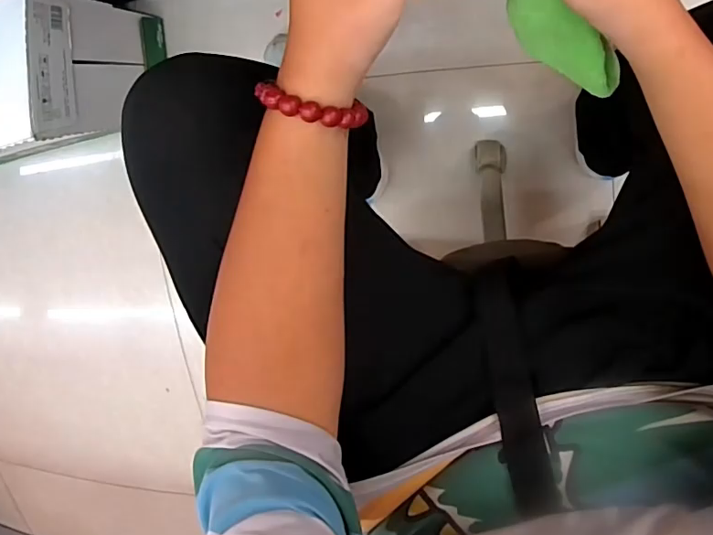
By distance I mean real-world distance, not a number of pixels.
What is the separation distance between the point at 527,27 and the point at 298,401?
0.279 m

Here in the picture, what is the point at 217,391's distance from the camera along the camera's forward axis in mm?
362

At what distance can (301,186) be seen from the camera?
1.034 ft

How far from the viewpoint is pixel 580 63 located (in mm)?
314

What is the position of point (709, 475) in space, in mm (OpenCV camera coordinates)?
(244, 164, 332)

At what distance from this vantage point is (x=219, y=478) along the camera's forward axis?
331 mm

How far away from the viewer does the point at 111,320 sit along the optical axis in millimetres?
1044

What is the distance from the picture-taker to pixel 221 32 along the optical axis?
91.1 cm

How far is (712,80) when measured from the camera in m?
0.257

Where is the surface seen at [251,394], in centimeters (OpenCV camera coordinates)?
(-7.0, 8.1, 35.2)

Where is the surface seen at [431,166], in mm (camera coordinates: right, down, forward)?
(119, -162, 886)

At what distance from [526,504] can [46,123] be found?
0.637 metres

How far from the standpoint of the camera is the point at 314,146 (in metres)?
0.308

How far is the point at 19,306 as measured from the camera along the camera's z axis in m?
1.100
